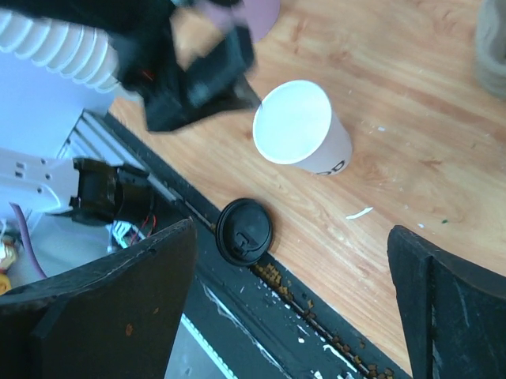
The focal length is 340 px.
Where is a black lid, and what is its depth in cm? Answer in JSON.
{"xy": [244, 227], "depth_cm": 47.5}
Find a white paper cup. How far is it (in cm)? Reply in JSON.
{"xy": [300, 133], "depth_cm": 35.8}
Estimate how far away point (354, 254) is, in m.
0.400
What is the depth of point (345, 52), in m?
0.459
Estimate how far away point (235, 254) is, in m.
0.475
